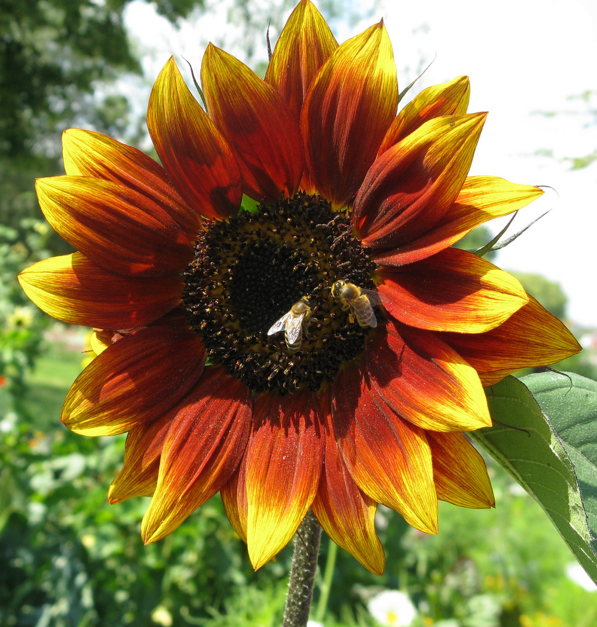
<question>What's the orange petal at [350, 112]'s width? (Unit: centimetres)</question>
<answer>2.2 cm</answer>
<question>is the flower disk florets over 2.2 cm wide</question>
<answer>yes</answer>
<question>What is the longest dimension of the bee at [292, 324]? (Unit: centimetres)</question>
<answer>1.4 cm</answer>
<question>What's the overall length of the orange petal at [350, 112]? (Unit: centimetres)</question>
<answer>4.5 cm</answer>
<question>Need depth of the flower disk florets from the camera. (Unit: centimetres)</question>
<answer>24.0 cm</answer>
